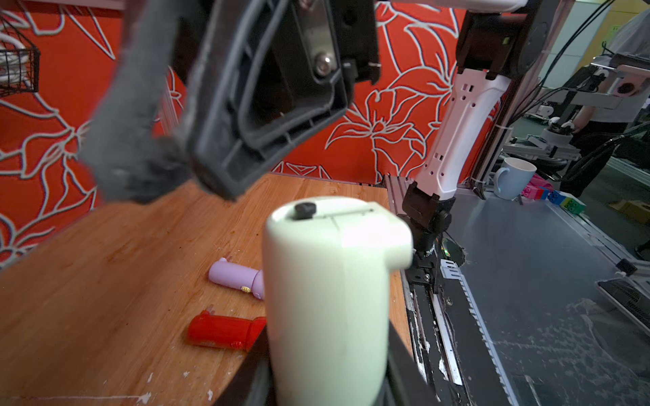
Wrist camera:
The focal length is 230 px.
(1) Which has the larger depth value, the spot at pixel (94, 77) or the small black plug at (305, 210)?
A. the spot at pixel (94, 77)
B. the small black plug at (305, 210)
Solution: A
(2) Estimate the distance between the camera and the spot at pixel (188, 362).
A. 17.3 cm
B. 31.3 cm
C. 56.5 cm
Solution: B
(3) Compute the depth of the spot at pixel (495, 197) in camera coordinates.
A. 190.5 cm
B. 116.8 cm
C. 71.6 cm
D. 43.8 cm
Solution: C
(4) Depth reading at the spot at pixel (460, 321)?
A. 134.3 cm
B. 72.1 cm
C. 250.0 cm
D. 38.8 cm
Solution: D
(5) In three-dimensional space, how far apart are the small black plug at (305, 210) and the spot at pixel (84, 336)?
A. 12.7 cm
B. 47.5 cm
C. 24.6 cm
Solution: B
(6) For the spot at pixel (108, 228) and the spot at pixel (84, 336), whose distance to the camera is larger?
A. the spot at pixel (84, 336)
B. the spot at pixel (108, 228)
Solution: B
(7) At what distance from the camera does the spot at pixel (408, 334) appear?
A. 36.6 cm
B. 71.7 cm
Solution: A
